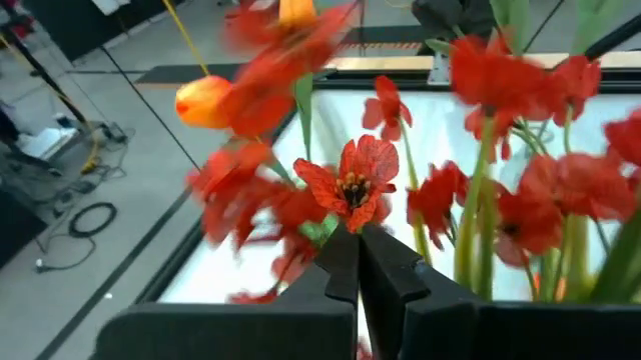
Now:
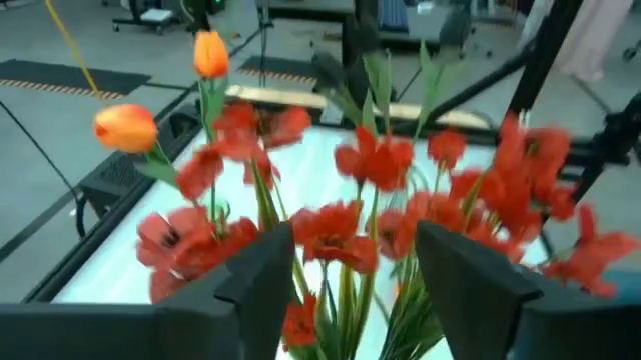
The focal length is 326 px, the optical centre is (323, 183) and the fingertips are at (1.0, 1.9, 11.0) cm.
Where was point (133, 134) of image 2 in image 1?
[212, 107]
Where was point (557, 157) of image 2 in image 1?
out of view
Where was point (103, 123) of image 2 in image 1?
[183, 99]
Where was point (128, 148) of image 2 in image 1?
[209, 124]
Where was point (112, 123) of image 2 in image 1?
[191, 98]
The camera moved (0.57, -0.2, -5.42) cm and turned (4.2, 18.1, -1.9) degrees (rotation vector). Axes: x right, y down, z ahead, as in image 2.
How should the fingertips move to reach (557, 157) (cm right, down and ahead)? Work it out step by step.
In image 1: out of view, so can't triangulate
Depth by eye ≈ 18.4 cm
Right of the camera ≈ 13.4 cm
Down from the camera ≈ -1.5 cm
From the fingertips = (right, down, depth) - fingertips = (13.4, -1.5, 18.4) - (1.0, 1.9, 11.0) = (12.4, -3.4, 7.4) cm
Would closing now pinch that exact spot? no
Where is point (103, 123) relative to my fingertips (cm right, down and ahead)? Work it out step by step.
In image 1: (183, 99)
Lens distortion: small
Without the rotation = (183, 99) rotated by (-4.2, -18.1, 1.9) degrees = (44, 101)
Shift in x = 44 - 103 = -59 px
Pixels from centre = 44 - 323 = -279 px
Depth = (focal length · move right - pixels from centre · move ahead) / shift = (326 · 0.57 - (-279) · (-5.42)) / (-59) = (185.82 - 1512.18) / (-59) = -1326.36 / (-59) = 22.5 cm
Right of the camera ≈ -15.4 cm
Down from the camera ≈ -4.2 cm
From the fingertips = (right, down, depth) - fingertips = (-15.4, -4.2, 22.5) - (1.0, 1.9, 11.0) = (-16.4, -6.1, 11.5) cm
Would closing now pinch that exact spot? no
